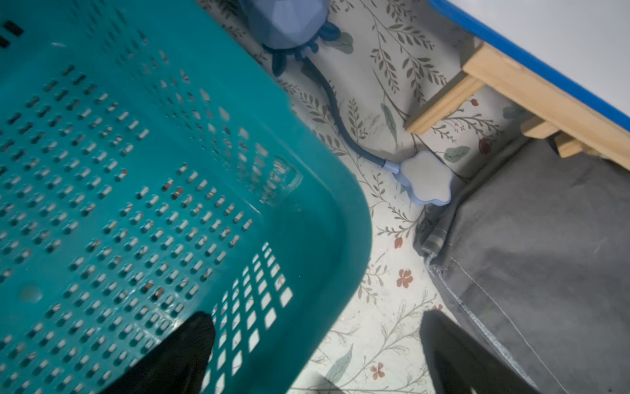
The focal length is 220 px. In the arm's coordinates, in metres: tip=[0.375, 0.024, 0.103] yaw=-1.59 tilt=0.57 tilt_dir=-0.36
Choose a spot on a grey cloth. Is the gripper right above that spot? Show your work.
Grey cloth: at (530, 267)
Spot straight below the gripper: (314, 321)
Offset right in the picture ≈ 0.191 m
Offset up in the picture ≈ 0.002 m
Picture right, in the arm's axes = (cos(yaw), sin(yaw)) = (cos(-1.59), sin(-1.59)) = (-0.019, -1.000)
Picture up, in the arm's axes = (-sin(yaw), cos(yaw)) = (1.000, -0.019)
Move = offset right × picture right + offset up × picture up = 0.191 × (-0.019, -1.000) + 0.002 × (1.000, -0.019) = (-0.002, -0.191) m
New position = tip + move = (0.375, 0.024) + (-0.002, -0.191) = (0.373, -0.167) m
Length of the move = √((-0.002)² + (-0.191)²) = 0.191 m
Lined up (within 0.02 m)? 0.191 ≥ 0.02, so no
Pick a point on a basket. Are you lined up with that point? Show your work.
Basket: at (178, 203)
Spot straight below the gripper: (314, 321)
Offset right in the picture ≈ -0.087 m
Offset up in the picture ≈ 0.051 m
Picture right, in the arm's axes = (cos(yaw), sin(yaw)) = (cos(-1.59), sin(-1.59)) = (-0.019, -1.000)
Picture up, in the arm's axes = (-sin(yaw), cos(yaw)) = (1.000, -0.019)
Move = offset right × picture right + offset up × picture up = -0.087 × (-0.019, -1.000) + 0.051 × (1.000, -0.019) = (0.053, 0.086) m
New position = tip + move = (0.375, 0.024) + (0.053, 0.086) = (0.428, 0.110) m
Length of the move = √(0.053² + 0.086²) = 0.101 m
Lined up (within 0.02 m)? 0.101 ≥ 0.02, so no
